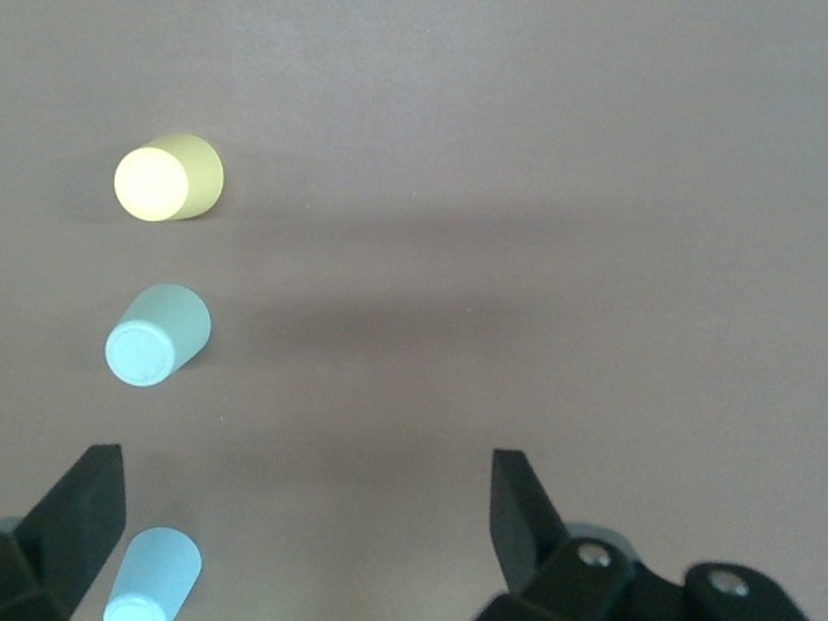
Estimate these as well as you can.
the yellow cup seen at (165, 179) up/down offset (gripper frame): 66 millimetres up
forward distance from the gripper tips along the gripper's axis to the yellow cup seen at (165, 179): 320 millimetres
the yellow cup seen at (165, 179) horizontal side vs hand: left
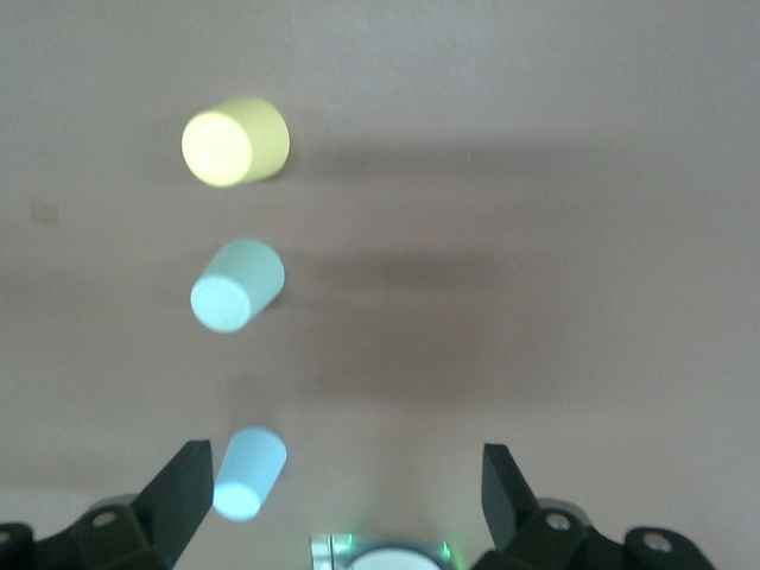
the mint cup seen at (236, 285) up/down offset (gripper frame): 32 millimetres up
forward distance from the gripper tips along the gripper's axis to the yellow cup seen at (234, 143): 212 millimetres
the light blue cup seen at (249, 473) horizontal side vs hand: left
